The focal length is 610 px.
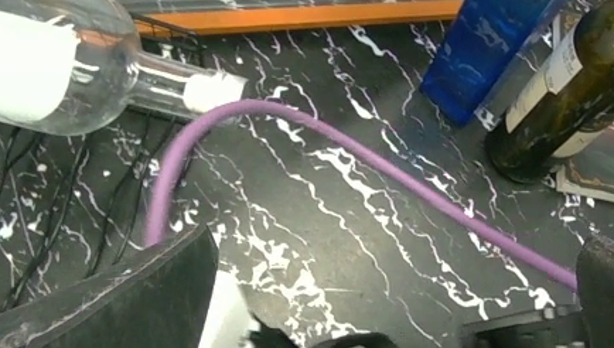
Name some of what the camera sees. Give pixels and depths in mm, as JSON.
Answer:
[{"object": "dark wine bottle", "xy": [590, 74], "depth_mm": 410}]

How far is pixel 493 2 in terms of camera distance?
0.45 metres

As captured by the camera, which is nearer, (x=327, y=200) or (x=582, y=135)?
(x=582, y=135)

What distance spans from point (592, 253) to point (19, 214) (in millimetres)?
475

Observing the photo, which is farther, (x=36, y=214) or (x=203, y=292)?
(x=36, y=214)

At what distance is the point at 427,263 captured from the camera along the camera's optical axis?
52.8 cm

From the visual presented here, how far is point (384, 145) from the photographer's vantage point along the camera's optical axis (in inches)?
22.33

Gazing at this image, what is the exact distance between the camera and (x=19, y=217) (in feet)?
1.67

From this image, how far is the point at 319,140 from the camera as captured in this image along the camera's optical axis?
562 mm

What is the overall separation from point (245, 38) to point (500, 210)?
290 mm

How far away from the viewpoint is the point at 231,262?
51.1 cm

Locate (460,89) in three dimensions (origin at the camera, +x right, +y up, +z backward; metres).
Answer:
(0.142, 0.077, -0.548)

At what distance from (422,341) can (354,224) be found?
11.4 centimetres

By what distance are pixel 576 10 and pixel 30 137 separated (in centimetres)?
56.6

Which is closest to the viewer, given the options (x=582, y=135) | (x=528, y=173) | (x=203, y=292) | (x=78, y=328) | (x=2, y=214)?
(x=78, y=328)

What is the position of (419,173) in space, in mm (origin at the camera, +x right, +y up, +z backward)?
(105, 1, -560)

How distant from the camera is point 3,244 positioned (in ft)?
1.64

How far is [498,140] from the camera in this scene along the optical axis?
21.67 inches
